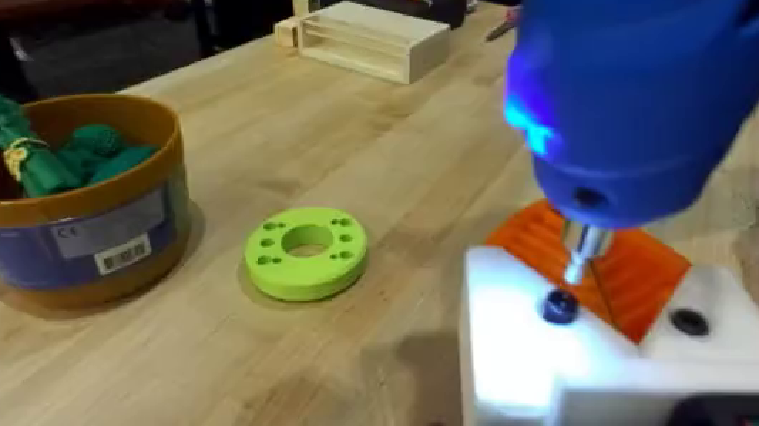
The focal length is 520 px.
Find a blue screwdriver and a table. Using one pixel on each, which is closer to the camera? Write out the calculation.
Blue screwdriver: at (660, 42), depth: about 9.5 cm
Table: at (346, 127), depth: about 57.2 cm
Comparison: 9.5 < 57.2
Closer: blue screwdriver
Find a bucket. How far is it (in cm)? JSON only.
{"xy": [89, 221], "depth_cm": 30.4}
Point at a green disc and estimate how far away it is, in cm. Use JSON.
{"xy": [305, 252], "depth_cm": 39.9}
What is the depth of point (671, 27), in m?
0.09
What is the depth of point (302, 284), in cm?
35.1
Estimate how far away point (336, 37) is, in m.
0.72
